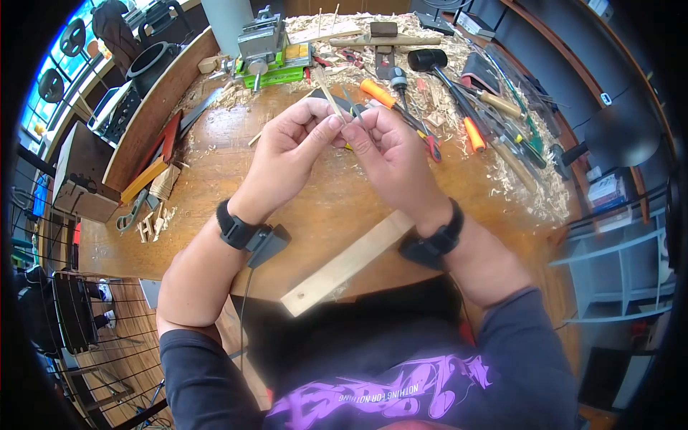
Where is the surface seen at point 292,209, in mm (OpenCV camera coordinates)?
(-84, -12, 340)

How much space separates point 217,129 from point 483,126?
21.46 inches

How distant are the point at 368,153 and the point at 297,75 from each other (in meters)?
0.33

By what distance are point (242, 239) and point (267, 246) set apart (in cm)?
3.5

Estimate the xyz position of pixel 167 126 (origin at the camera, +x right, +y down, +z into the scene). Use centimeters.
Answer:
(-42.0, -21.4, 35.8)

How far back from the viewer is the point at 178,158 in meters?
0.35

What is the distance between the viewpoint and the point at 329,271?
29.4 cm

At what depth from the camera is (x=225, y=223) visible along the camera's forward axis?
230mm

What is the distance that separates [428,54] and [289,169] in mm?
437

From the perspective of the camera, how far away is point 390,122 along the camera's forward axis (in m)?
0.22

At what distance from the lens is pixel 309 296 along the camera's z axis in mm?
285

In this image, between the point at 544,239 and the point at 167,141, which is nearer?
the point at 167,141

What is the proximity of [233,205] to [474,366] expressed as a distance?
15.44 inches

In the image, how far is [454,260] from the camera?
278 mm

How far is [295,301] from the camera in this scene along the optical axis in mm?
284

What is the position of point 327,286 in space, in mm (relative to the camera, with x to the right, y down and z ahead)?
(-25, 93, 288)

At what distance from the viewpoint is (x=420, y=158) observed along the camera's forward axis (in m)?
0.23

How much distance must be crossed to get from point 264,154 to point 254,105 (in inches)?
10.25

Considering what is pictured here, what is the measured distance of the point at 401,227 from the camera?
319mm
